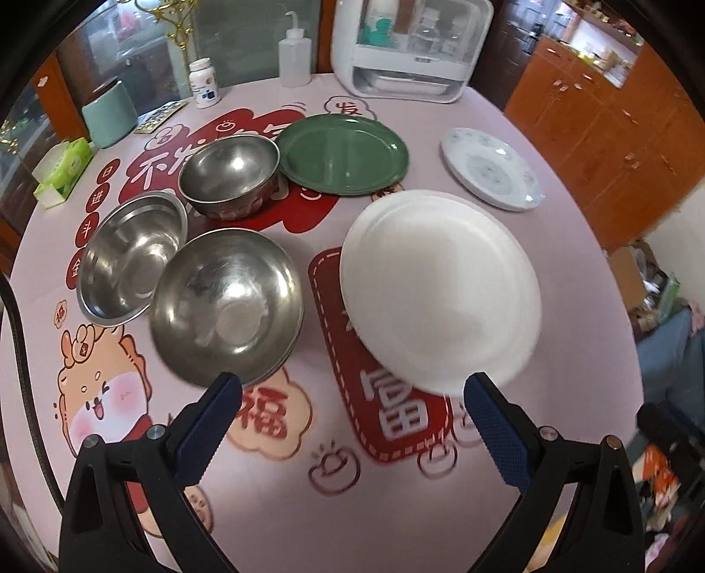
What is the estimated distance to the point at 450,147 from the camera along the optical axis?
13.58 inches

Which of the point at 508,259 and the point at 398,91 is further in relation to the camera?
the point at 398,91

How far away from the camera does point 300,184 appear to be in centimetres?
28.5

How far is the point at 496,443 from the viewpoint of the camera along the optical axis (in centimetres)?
7.8

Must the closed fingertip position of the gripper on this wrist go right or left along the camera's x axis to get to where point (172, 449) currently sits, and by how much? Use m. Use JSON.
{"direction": "left", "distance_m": 0.053}

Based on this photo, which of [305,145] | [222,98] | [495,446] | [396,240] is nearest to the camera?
[495,446]

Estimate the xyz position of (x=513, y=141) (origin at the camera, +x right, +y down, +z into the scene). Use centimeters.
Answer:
(34.3, -33.0, 42.1)

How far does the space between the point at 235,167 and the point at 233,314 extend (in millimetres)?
169

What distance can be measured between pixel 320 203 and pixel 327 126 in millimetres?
149

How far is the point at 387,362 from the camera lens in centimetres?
22.0

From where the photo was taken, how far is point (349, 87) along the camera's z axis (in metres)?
0.382

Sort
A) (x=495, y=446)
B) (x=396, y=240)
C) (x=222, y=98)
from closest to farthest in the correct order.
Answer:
(x=495, y=446) < (x=396, y=240) < (x=222, y=98)

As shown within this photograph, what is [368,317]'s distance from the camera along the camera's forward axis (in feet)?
0.799

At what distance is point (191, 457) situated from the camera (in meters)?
0.064

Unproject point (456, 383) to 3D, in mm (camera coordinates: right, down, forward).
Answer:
(93, 74, 218)

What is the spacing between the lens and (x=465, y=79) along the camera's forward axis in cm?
36.8

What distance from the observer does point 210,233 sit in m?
0.188

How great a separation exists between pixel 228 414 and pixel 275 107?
0.475 meters

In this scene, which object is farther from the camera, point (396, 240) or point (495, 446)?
point (396, 240)

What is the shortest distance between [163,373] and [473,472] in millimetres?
310

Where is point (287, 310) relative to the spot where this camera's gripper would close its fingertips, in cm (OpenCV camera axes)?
(-4.4, -2.6, 5.9)

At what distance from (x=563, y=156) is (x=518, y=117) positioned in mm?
515

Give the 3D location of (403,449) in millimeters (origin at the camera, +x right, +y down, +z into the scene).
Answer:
(47, 131, 208)

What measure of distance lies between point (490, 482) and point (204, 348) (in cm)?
29.0

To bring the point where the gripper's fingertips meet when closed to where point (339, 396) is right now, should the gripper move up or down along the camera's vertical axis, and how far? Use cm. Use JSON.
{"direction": "down", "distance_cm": 4.8}

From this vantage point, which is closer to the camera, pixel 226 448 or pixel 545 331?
pixel 226 448

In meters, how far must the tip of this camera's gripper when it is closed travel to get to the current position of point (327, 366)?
0.104
